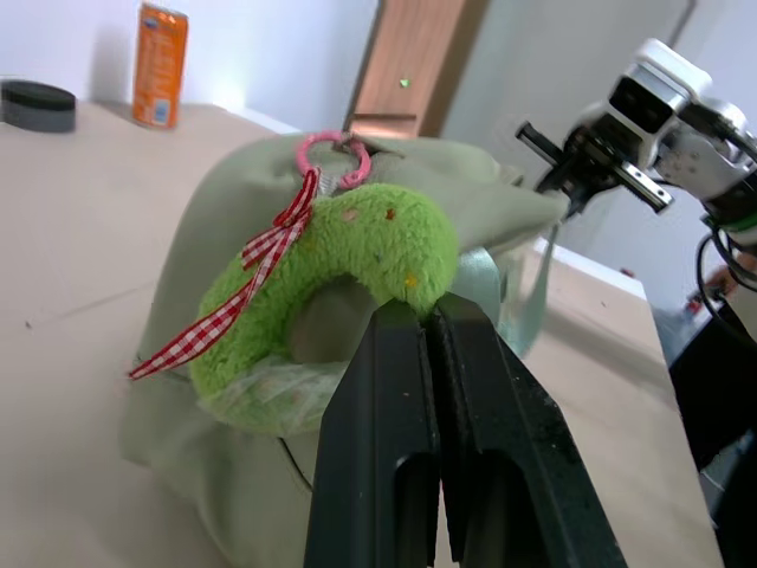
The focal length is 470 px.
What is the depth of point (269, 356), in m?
0.120
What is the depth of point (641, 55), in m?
0.294
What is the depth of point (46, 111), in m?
0.494
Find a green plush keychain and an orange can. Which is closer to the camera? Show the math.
Green plush keychain: at (356, 253), depth ≈ 10.3 cm
Orange can: at (157, 65), depth ≈ 59.3 cm
Depths: 10.3 < 59.3
Closer to the camera: green plush keychain
